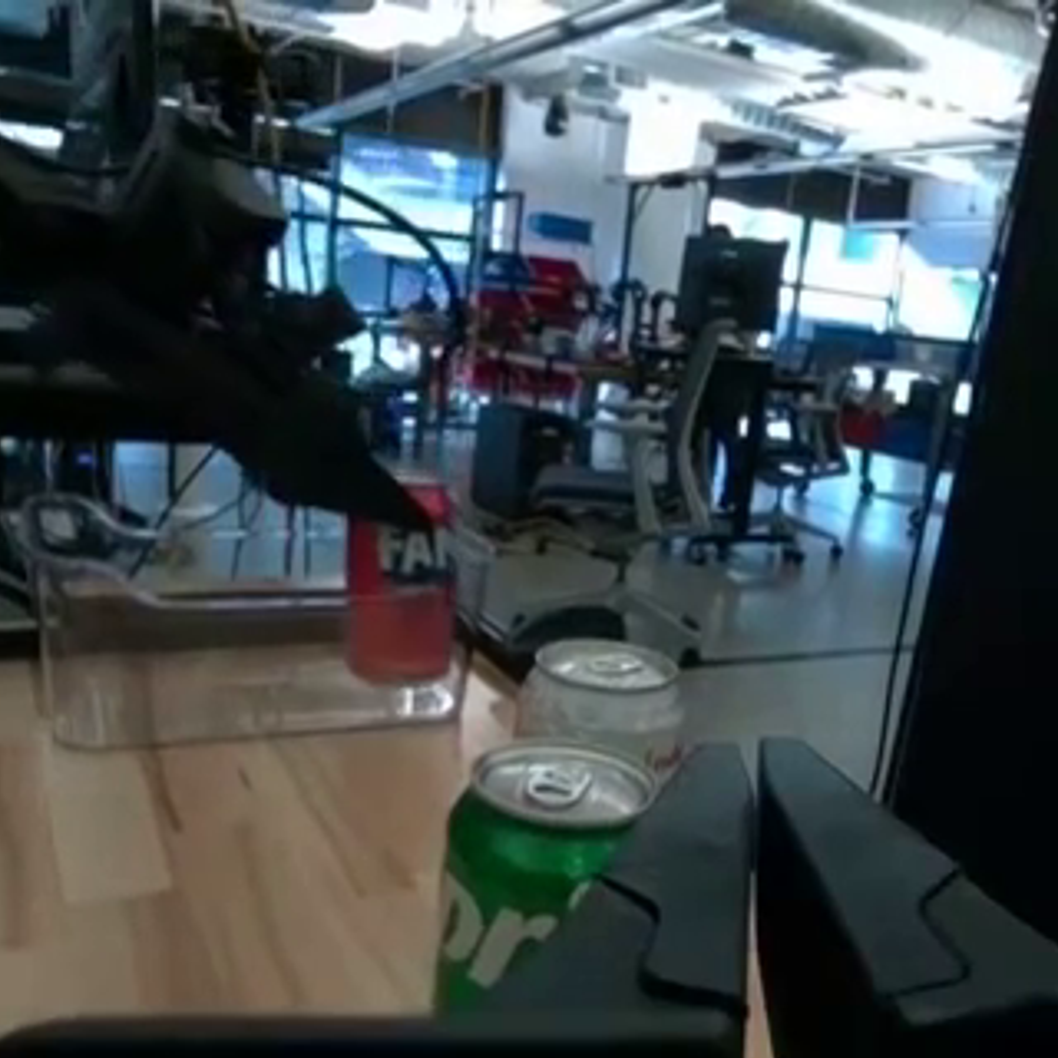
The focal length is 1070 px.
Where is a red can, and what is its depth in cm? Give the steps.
Pixel: (398, 567)
Endpoints: (348, 581), (451, 581)
Span in the image = 451 - 348 = 103 px
True span ≈ 5.7 cm
Depth = focal length × true span / span in the image = 1070 × 5.7 / 103 = 59.2 cm
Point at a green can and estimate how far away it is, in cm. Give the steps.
Pixel: (553, 805)
Endpoints: (436, 964), (589, 748)
Span in the image = √((589 - 436)² + (964 - 748)²) = 265 px
True span ≈ 7.6 cm
Depth = focal length × true span / span in the image = 1070 × 7.6 / 265 = 30.7 cm
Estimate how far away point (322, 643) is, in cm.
60.4
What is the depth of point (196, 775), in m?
0.55
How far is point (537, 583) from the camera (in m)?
3.81
